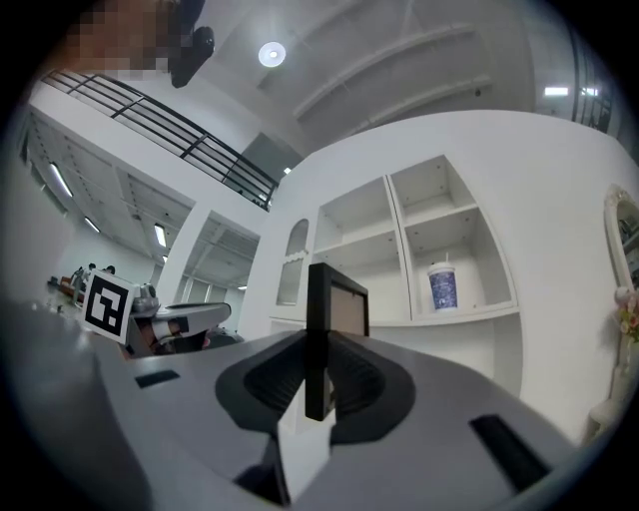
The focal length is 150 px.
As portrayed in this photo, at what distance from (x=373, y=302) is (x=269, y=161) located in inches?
155.43

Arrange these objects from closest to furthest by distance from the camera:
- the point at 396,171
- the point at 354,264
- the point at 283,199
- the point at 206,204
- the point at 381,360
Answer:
the point at 381,360, the point at 396,171, the point at 354,264, the point at 206,204, the point at 283,199

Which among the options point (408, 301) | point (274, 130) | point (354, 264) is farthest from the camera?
point (274, 130)

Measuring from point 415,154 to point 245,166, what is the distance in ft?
9.542

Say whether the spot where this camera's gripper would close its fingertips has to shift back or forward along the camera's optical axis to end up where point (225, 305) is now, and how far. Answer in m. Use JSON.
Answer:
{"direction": "forward", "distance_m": 0.086}

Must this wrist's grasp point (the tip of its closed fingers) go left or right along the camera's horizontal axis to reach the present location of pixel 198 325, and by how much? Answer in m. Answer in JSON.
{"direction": "left", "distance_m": 0.145}

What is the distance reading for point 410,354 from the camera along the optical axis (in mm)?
62

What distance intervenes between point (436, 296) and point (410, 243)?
241 mm

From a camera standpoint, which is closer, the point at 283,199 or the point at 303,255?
the point at 303,255

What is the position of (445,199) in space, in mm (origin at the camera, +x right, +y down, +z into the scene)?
(636, -284, 612)

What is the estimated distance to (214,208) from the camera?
5.377ft

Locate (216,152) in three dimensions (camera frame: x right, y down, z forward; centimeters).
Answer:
(-179.6, -175.3, 195.8)

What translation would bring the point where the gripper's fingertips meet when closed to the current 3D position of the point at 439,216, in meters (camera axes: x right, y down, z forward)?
(0.388, -0.177, 0.296)

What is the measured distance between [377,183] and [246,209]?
194.1 cm

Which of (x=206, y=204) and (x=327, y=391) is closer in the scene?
(x=327, y=391)

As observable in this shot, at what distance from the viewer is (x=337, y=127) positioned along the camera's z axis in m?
3.107

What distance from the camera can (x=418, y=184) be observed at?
615 mm

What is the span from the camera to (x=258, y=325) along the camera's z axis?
125.1cm

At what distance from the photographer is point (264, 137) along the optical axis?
10.223 feet

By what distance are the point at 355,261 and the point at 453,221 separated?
479 millimetres

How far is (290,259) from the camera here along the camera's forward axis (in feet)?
2.692

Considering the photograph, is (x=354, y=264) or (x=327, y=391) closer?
(x=327, y=391)

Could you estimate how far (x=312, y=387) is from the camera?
3.70 inches

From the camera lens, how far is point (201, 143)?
1769 mm

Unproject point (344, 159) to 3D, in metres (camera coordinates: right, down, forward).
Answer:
(0.259, -1.047, 1.474)

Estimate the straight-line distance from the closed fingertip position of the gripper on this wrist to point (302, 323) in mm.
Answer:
537

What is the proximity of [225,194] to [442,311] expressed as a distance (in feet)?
7.961
